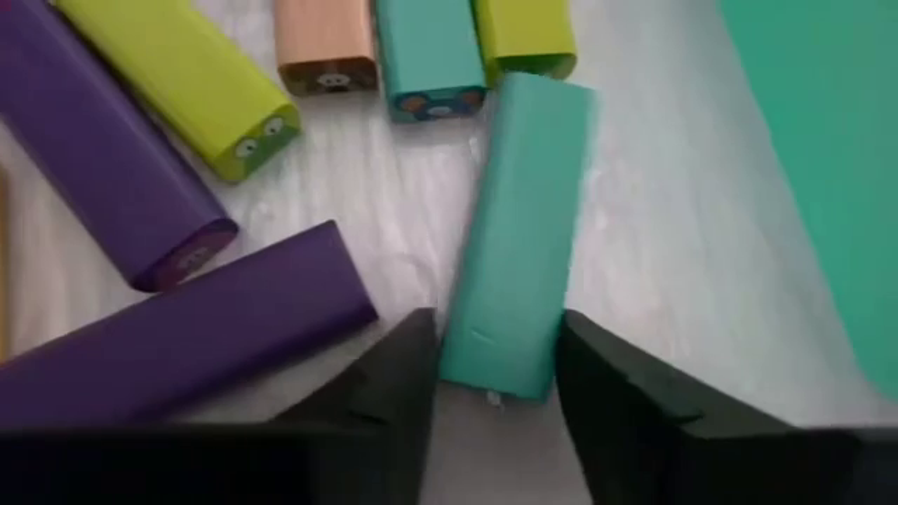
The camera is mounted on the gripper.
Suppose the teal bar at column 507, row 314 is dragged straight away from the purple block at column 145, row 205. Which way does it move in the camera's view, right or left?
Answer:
right
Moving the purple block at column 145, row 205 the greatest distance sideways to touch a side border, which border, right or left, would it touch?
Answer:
right
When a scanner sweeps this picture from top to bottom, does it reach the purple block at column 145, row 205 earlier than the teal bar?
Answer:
yes
